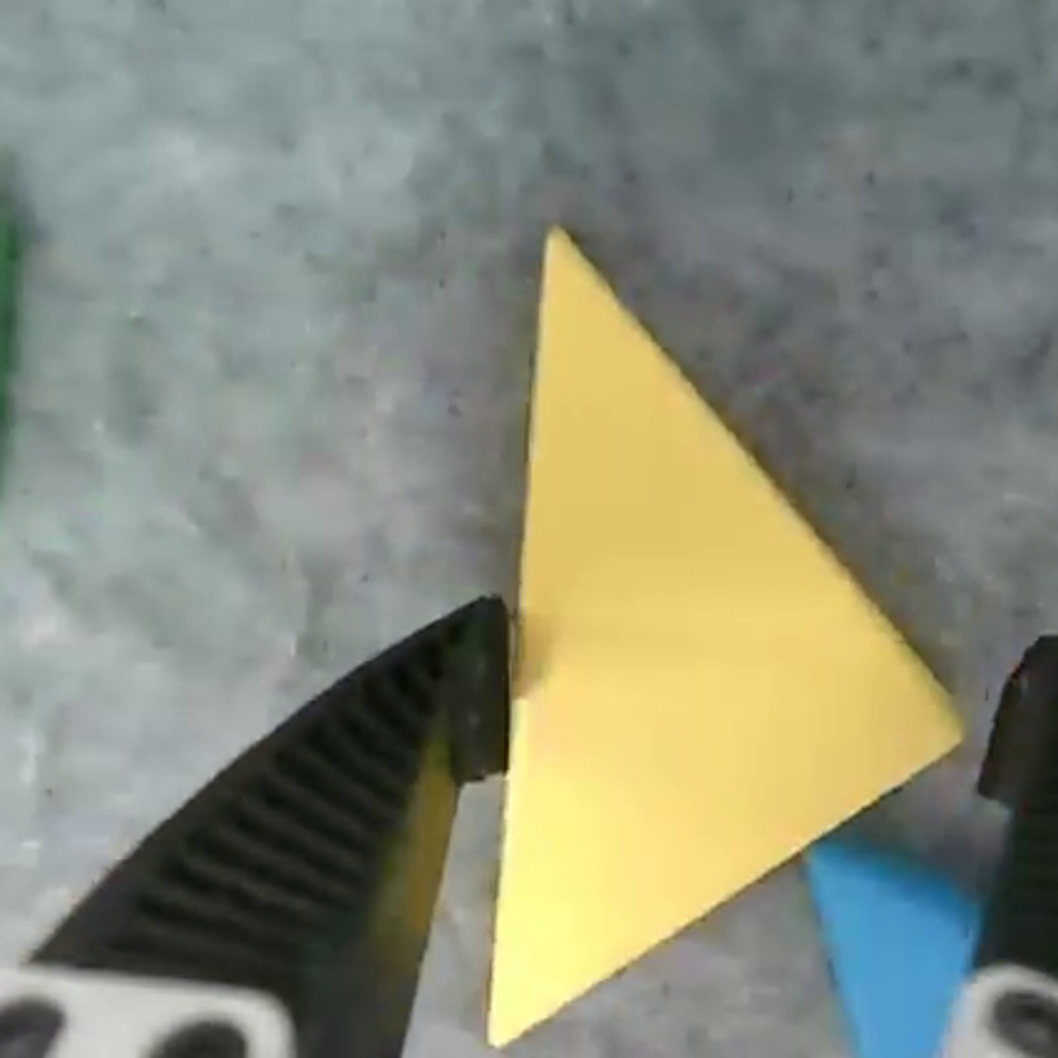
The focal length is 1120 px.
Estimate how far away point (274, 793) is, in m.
0.095
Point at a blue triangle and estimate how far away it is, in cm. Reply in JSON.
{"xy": [900, 932], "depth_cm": 13.2}
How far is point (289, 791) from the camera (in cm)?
9.5
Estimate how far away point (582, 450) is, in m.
0.115
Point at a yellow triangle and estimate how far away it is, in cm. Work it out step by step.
Pixel: (716, 696)
Endpoints: (524, 637), (922, 666)
Size in pixels = √((922 − 524)² + (666 − 637)²) = 399 px
Actual size ≈ 4.2 cm
Distance from the camera = focal length × actual size ÷ size in pixels = 1120 × 4.2 ÷ 399 = 11.8 cm
